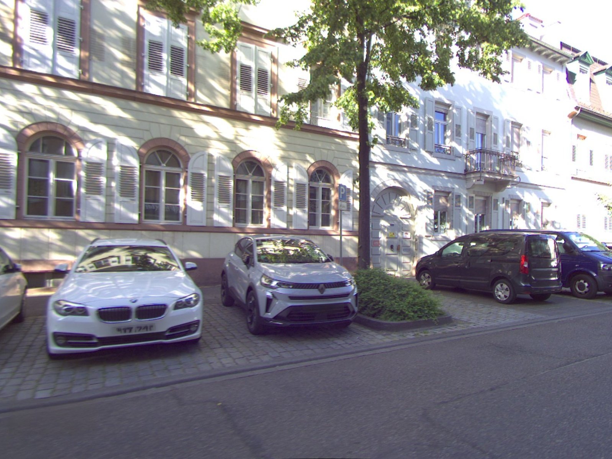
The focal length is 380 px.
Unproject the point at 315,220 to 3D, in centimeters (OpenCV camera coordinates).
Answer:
(35, -33, 1385)

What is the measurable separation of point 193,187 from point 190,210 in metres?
0.68

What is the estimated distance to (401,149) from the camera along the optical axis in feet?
49.9

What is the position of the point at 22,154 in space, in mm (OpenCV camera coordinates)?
(-7069, -1789, 9849)

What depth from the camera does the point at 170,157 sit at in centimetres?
1194

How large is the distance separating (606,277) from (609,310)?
7.48 ft

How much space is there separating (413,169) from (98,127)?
1124 centimetres

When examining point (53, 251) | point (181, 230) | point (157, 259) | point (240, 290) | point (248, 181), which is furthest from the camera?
point (248, 181)

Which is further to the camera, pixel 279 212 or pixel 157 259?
pixel 279 212

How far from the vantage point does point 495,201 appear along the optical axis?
18.0 metres

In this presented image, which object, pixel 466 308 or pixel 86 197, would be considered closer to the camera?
pixel 466 308

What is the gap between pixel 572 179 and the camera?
69.9 ft

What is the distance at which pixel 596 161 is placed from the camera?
2257 cm

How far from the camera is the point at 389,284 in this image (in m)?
7.44

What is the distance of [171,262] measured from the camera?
6.47 metres

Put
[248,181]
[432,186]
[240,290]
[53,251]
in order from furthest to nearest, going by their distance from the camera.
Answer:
[432,186] > [248,181] > [53,251] > [240,290]

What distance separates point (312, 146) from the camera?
13.4 meters

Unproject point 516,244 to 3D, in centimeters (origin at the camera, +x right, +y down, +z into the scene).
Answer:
(525, 35, 909)

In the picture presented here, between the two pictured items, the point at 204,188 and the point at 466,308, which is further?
the point at 204,188

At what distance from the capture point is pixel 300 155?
518 inches

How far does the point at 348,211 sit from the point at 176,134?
6.38m

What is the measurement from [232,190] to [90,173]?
3.84m

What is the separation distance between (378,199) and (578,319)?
345 inches
